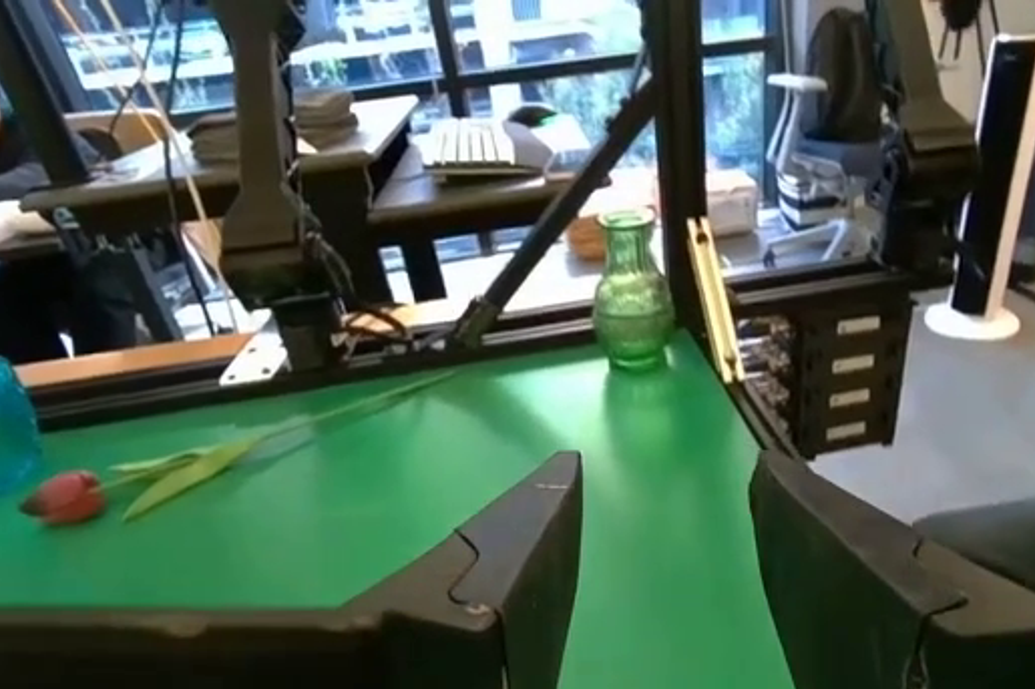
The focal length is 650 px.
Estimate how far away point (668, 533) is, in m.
0.41
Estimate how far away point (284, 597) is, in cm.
39.0
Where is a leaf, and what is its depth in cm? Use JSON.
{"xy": [220, 458], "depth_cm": 51.2}
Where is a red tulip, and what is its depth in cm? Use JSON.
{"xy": [69, 501], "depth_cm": 45.8}
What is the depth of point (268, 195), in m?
0.54
